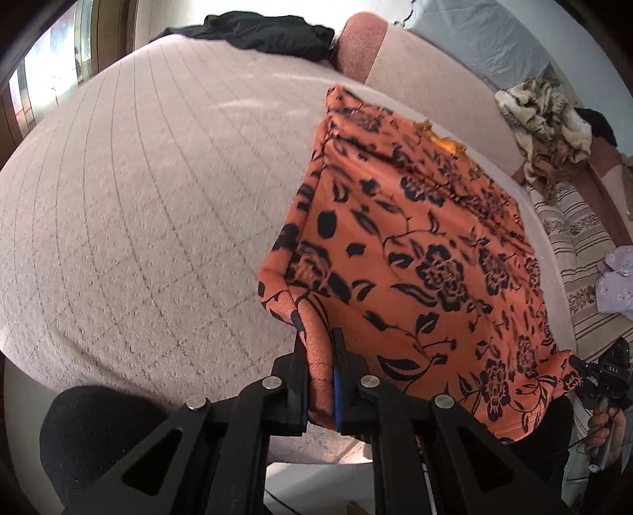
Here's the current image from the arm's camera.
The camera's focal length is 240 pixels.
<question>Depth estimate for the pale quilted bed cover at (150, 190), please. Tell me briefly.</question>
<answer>Depth: 15.0 cm.</answer>
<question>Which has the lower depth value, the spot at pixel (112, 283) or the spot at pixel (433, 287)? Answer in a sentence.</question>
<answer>It looks like the spot at pixel (112, 283) is nearer.</answer>
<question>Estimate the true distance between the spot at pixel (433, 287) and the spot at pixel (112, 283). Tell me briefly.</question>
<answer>Estimated: 25.0 cm.</answer>
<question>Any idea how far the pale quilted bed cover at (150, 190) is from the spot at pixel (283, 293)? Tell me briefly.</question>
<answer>Straight line: 13.6 cm.</answer>
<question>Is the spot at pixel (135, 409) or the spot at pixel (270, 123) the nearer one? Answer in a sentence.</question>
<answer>The spot at pixel (135, 409) is closest.</answer>
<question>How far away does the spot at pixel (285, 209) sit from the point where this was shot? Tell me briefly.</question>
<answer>Somewhere near 18.7 cm.</answer>
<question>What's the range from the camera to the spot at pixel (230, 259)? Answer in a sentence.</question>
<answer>It's 15.2 cm away.</answer>
